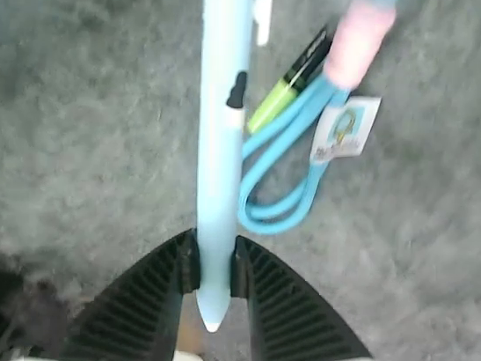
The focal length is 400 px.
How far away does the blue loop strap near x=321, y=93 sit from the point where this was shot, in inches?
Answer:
7in.
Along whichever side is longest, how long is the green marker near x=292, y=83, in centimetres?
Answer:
5cm.
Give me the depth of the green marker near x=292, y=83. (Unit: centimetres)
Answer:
17cm.
